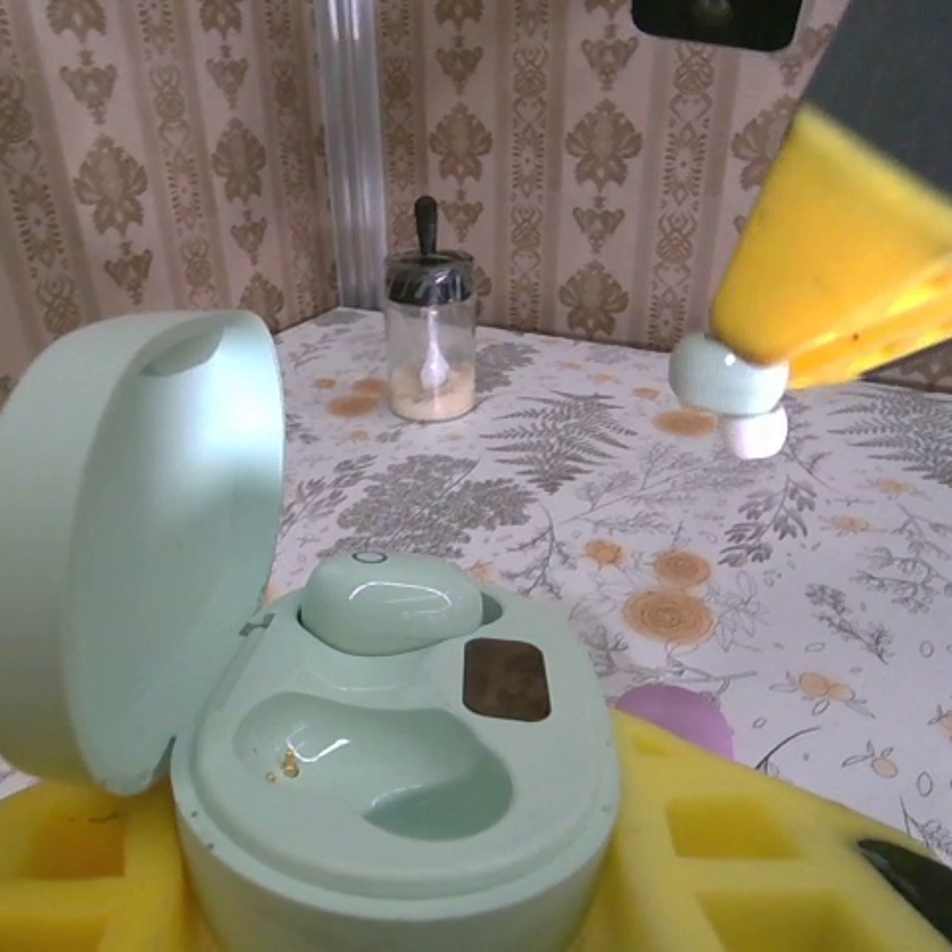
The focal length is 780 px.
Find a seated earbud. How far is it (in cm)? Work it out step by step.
Location: (371, 603)
Edges: (302, 603), (482, 603)
Apparent size = 482 − 302 = 180 px
Real size ≈ 2.0 cm
Distance from the camera = focal length × real size / apparent size = 780 × 2.0 / 180 = 8.7 cm
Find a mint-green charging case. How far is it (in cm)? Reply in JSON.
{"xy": [459, 837], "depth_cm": 5.7}
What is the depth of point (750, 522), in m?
0.420
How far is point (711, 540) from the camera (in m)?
0.406
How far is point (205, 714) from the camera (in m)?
0.069
